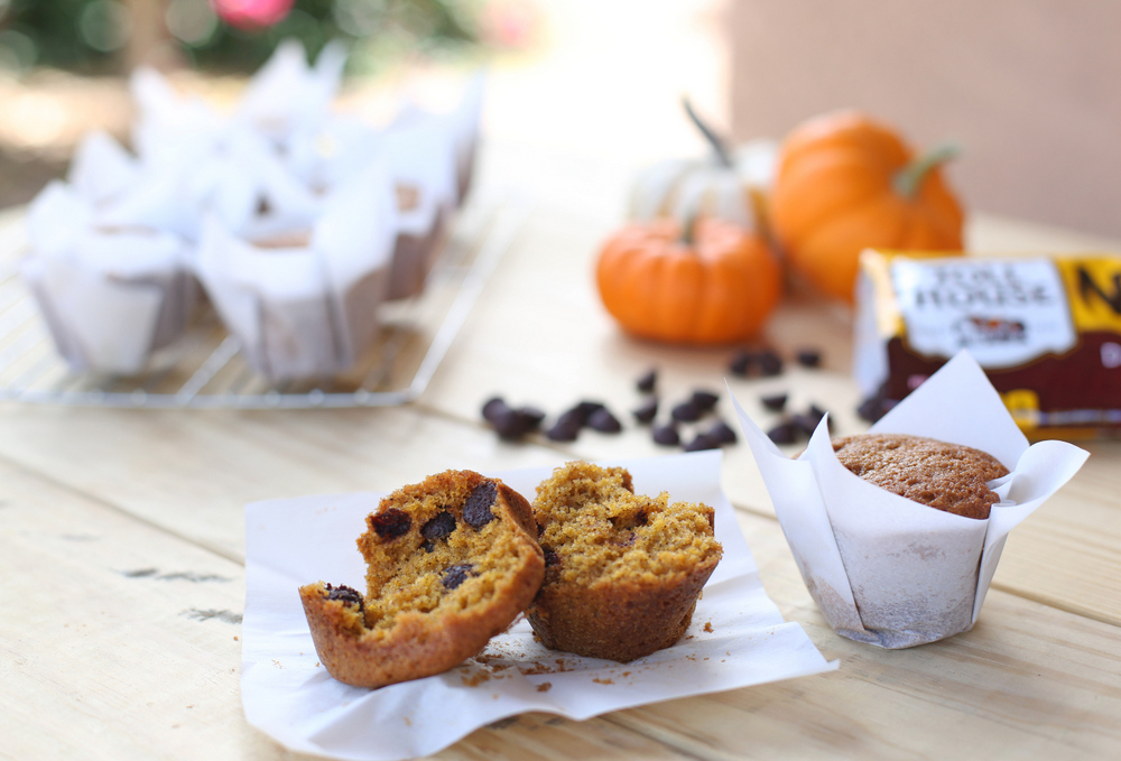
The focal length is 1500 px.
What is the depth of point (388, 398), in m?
0.698
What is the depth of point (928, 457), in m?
0.498
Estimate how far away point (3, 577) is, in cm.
54.6
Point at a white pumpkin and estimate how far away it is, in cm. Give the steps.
Pixel: (709, 183)
Edges: (631, 196), (774, 172)
Size in the image = sqrt((774 - 631)**2 + (196 - 172)**2) = 145 px
Physical size ~ 8.5 cm
Distance = focal length * physical size / size in the image = 1500 * 8.5 / 145 = 87.9 cm
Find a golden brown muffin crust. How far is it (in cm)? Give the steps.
Pixel: (925, 470)
Edges: (833, 445), (999, 499)
Size in the image = sqrt((999 - 833)**2 + (499 - 445)**2) = 175 px
Physical size ~ 5.7 cm
Distance = focal length * physical size / size in the image = 1500 * 5.7 / 175 = 48.9 cm
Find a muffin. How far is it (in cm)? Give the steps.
Pixel: (429, 581)
Edges: (326, 668), (524, 498)
Size in the image = sqrt((524 - 326)**2 + (668 - 498)**2) = 261 px
Physical size ~ 8.1 cm
Distance = focal length * physical size / size in the image = 1500 * 8.1 / 261 = 46.6 cm
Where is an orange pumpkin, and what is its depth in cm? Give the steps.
Pixel: (858, 198)
Edges: (772, 198), (954, 198)
Size in the image = 954 - 772 = 182 px
Physical size ~ 9.8 cm
Distance = focal length * physical size / size in the image = 1500 * 9.8 / 182 = 80.8 cm
